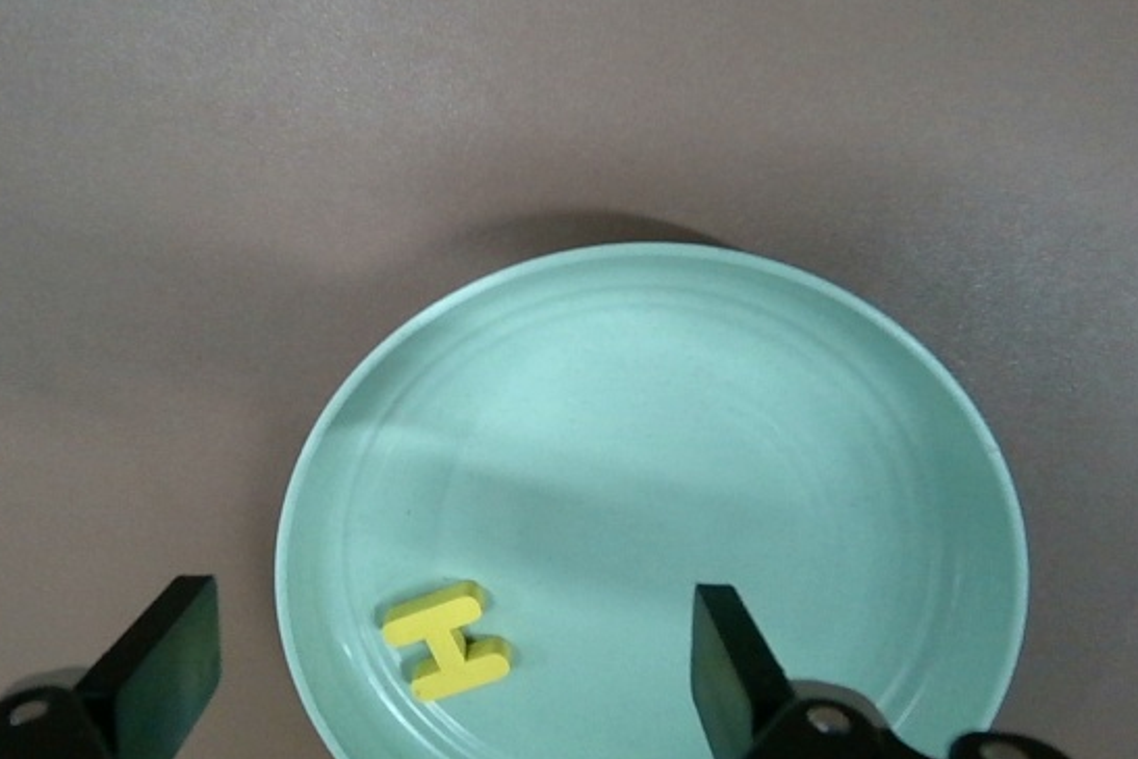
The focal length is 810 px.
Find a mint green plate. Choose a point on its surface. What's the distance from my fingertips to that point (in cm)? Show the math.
Where the fingertips would meet: at (457, 623), depth ≈ 16.4 cm
Mint green plate: at (614, 425), depth ≈ 22.8 cm
Forward = object depth - fingertip depth = 22.8 - 16.4 = 6.4 cm
Right of the fingertips ≈ 4.1 cm
Down from the fingertips ≈ -3.2 cm
Straight-line distance = √(forward² + right² + down²) = √(6.4² + 4.1² + (-3.2)²) = 8.2 cm
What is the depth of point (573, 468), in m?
0.232
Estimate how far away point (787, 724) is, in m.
0.104
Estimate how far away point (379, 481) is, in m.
0.230
